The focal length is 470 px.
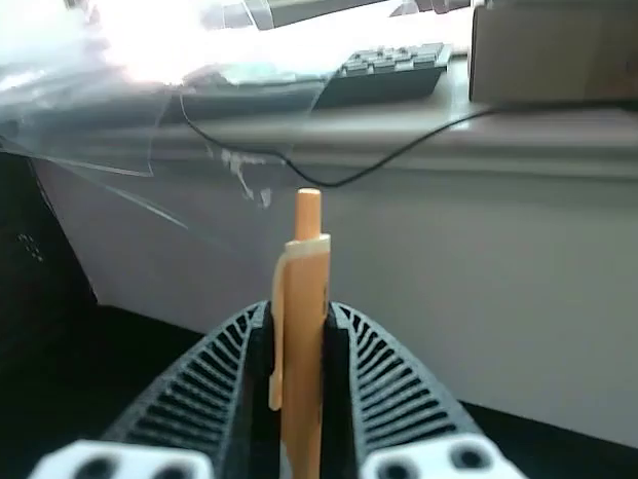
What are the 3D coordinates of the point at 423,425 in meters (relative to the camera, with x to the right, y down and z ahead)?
(0.019, 0.034, 0.086)

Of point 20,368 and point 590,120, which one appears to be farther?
point 20,368

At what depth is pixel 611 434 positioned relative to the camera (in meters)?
0.38

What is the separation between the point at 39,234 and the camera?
609 millimetres

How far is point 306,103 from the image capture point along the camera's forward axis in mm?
369

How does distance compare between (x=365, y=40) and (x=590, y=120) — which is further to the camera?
(x=365, y=40)

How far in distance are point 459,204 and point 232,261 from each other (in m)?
0.26

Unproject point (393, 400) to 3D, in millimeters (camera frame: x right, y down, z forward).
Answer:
(15, 32, 93)

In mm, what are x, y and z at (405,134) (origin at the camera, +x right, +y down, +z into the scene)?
(57, -70, 308)

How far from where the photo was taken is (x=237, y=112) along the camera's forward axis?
391 millimetres

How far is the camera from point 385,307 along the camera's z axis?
428 mm

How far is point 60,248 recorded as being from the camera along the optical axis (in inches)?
24.97

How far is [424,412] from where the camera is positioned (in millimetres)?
90

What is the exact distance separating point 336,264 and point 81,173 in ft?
0.77

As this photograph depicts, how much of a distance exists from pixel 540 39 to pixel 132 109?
0.33 metres

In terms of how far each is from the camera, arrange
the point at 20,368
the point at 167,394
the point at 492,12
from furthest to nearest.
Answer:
the point at 20,368 > the point at 492,12 > the point at 167,394

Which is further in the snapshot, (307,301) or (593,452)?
(593,452)

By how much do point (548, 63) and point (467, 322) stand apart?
211 mm

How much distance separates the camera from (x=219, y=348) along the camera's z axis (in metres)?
0.11

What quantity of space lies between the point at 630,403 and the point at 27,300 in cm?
66.7

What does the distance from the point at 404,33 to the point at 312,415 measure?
17.86 inches

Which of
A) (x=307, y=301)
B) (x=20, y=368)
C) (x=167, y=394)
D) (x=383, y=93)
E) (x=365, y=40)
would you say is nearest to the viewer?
(x=167, y=394)

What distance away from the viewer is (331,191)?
1.231ft
